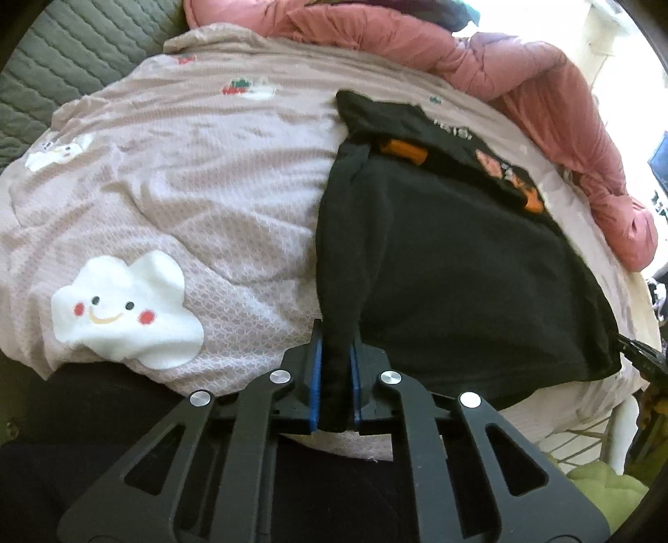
As seen in the photo, which lies farther from the camera: point (212, 139) or point (454, 271)?
Point (212, 139).
As seen in the photo, which lies farther from the camera: point (243, 362) or the black garment @ (459, 259)?
The black garment @ (459, 259).
As seen in the photo, which lies farther from the camera: point (534, 189) or point (396, 322)?
Point (534, 189).
